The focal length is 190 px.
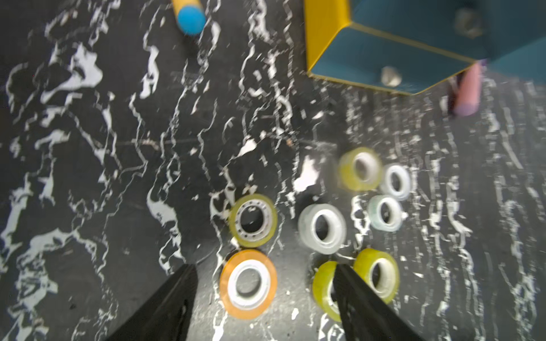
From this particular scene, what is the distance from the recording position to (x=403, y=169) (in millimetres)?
253

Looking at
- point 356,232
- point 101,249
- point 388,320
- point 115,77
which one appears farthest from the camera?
point 356,232

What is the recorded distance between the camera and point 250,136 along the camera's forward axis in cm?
20.7

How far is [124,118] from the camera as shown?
175mm

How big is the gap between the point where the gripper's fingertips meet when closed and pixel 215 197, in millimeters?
107

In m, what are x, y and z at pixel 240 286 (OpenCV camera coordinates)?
(-0.025, 0.106, 0.181)

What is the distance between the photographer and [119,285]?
0.506 feet

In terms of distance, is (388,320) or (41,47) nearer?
(388,320)

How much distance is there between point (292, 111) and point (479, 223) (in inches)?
13.05

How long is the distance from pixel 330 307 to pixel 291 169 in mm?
133

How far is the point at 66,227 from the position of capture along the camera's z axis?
151mm

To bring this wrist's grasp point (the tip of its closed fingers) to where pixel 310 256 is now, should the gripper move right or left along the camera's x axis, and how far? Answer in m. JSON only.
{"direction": "right", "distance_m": 0.046}

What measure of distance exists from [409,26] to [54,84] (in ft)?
1.05

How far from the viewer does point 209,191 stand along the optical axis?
186 millimetres

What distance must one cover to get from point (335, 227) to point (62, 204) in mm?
244

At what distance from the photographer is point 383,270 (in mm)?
219

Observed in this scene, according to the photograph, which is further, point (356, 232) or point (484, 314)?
point (484, 314)

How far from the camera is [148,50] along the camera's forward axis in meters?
0.19

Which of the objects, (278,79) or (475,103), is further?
(475,103)

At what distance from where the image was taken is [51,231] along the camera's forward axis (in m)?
0.15

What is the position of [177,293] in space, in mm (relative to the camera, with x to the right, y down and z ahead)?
(-37, 49, 79)

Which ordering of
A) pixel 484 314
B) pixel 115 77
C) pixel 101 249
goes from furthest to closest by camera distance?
pixel 484 314 > pixel 115 77 > pixel 101 249

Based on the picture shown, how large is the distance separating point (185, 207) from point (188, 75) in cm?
12.6

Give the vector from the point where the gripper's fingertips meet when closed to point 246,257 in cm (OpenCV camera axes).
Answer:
(-1.9, 3.1, 8.7)

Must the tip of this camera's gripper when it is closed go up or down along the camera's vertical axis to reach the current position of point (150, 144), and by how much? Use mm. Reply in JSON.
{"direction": "up", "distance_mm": 70}

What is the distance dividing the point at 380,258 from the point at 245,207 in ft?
0.52

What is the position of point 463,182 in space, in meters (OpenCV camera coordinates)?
(0.302, 0.023, 0.293)
